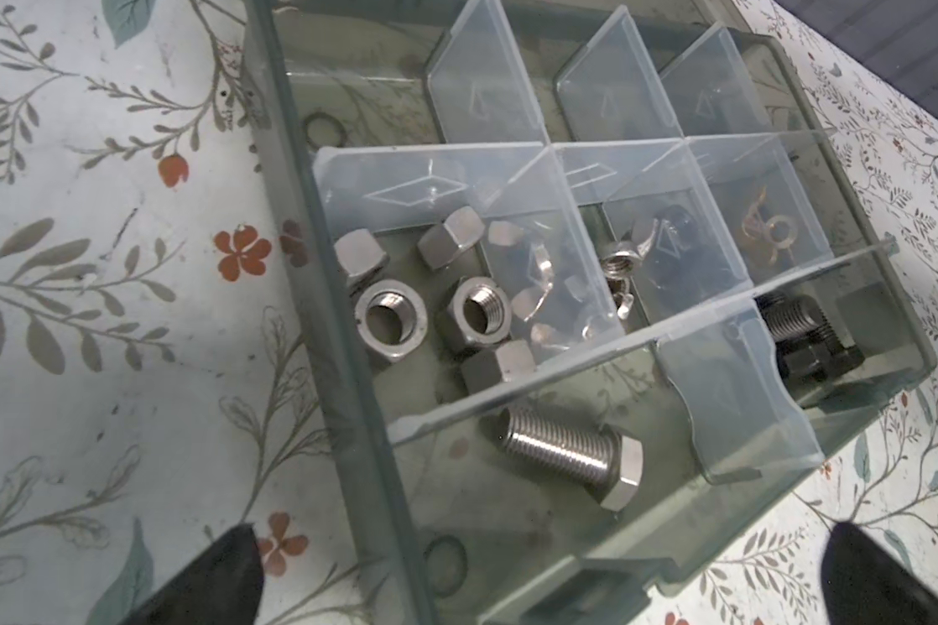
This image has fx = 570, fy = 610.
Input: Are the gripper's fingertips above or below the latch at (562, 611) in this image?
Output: The gripper's fingertips appear above the latch at (562, 611) in the image.
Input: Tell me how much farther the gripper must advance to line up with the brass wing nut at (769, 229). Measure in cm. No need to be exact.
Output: Approximately 19cm.
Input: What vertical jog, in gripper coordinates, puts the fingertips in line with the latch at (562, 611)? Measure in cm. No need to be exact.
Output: It's 7cm down.
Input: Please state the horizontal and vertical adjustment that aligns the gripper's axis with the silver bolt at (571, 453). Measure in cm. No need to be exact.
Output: You'd move 1cm right and 6cm down.
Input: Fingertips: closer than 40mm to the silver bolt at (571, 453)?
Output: No
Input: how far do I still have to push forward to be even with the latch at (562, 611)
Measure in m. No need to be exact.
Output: The latch at (562, 611): 0.03m.
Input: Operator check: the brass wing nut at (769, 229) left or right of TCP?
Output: Right, as far as I can tell.
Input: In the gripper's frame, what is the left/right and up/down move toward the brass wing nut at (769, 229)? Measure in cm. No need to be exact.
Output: It's 11cm right and 4cm down.
